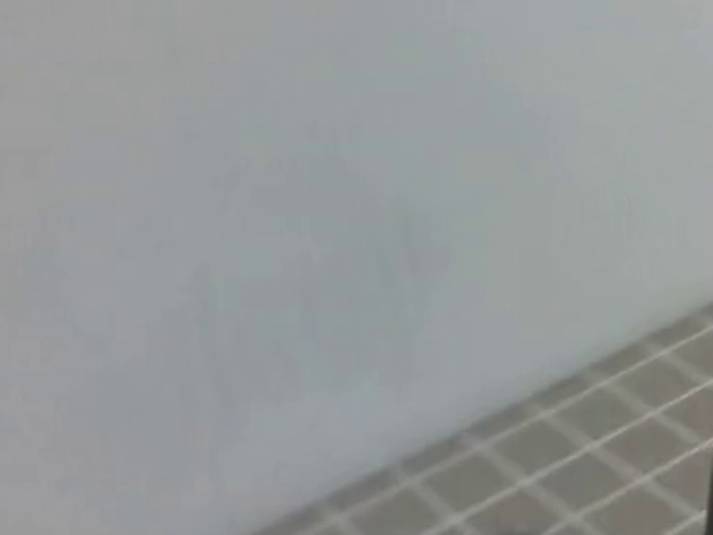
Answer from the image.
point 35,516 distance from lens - 560 millimetres.
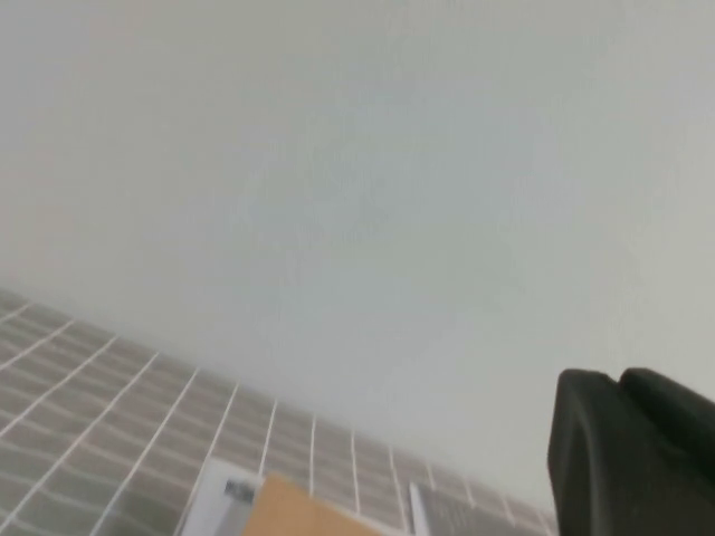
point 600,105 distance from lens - 721 millimetres.
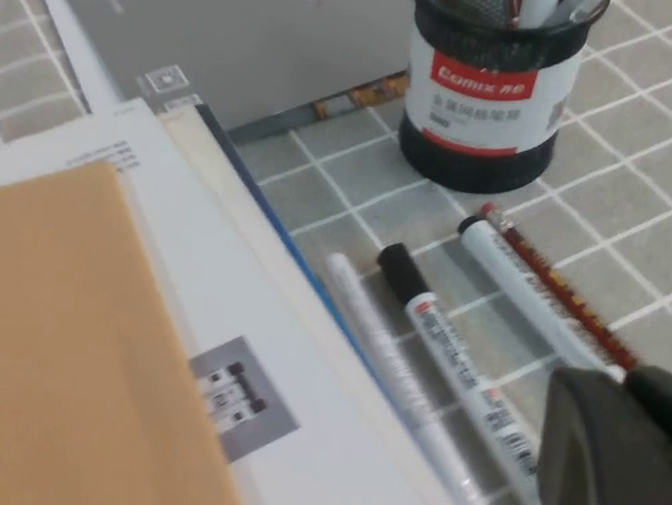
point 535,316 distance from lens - 360 millimetres.
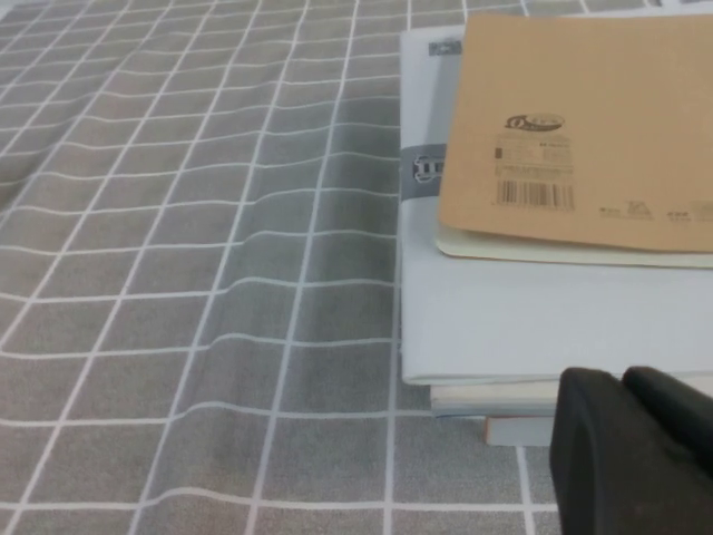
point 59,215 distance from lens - 428 millimetres.
